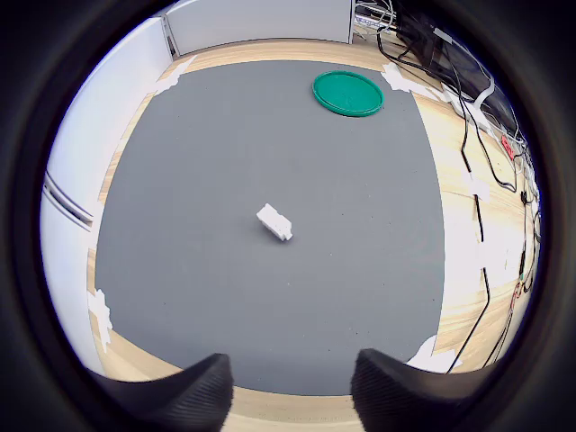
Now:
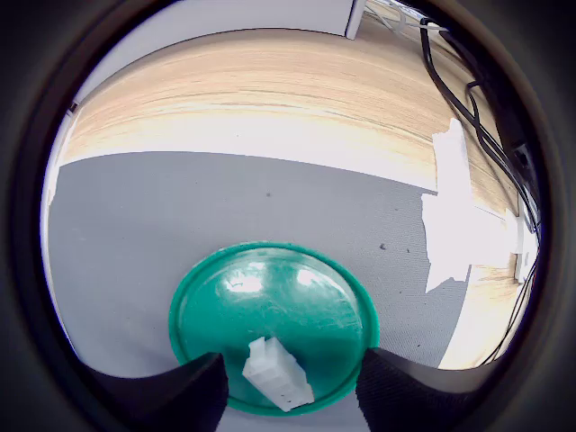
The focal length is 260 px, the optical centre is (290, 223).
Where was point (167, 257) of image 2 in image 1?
[309, 76]
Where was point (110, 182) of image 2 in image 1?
[272, 65]
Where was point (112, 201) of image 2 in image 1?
[276, 68]
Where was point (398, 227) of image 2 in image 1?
[375, 76]
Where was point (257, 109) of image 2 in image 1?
[329, 56]
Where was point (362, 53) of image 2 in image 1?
[355, 47]
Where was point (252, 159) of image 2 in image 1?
[332, 63]
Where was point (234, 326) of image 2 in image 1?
[336, 85]
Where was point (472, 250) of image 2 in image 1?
[408, 87]
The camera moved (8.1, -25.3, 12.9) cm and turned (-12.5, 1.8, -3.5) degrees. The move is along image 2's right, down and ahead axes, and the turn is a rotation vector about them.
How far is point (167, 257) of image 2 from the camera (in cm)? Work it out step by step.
Same point in image 1: (309, 76)
Lens distortion: too large to triangulate
Estimated depth ≈ 9.4 cm
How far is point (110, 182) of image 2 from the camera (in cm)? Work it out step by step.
Same point in image 1: (272, 65)
Lens distortion: too large to triangulate
Estimated depth ≈ 9.7 cm
